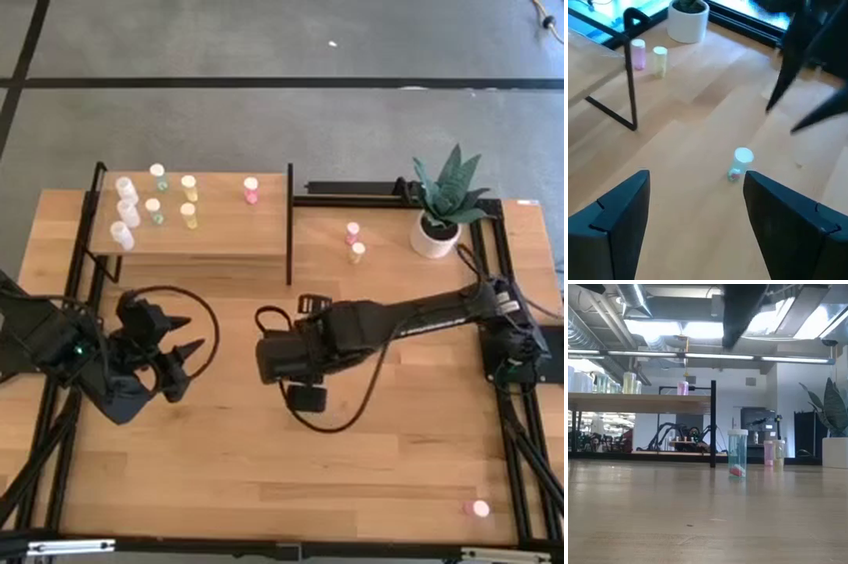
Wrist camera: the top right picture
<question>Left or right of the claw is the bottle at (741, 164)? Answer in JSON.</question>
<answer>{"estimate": "right"}</answer>
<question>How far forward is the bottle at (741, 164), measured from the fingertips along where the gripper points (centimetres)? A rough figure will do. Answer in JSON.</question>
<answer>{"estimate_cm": 23}</answer>
